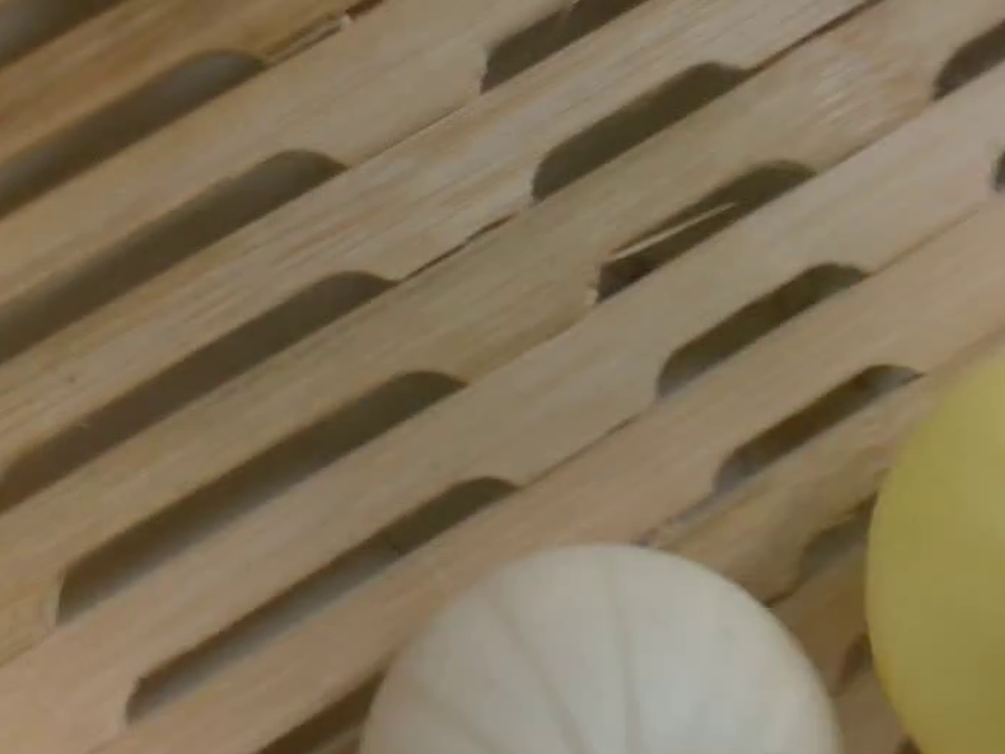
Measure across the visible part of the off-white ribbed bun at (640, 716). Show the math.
True span ≈ 4.8 cm
Opposite edges: (368, 716), (834, 716)
Apparent span = 834 - 368 = 466 px
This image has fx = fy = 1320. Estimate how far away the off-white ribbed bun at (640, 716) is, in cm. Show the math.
Depth = focal length * true span / apparent span = 1320 * 4.8 / 466 = 13.6 cm
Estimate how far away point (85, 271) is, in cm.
15.3
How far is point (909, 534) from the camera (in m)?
0.136
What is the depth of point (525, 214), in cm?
15.9
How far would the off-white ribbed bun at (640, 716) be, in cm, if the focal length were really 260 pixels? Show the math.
Depth = focal length * true span / apparent span = 260 * 4.8 / 466 = 2.7 cm
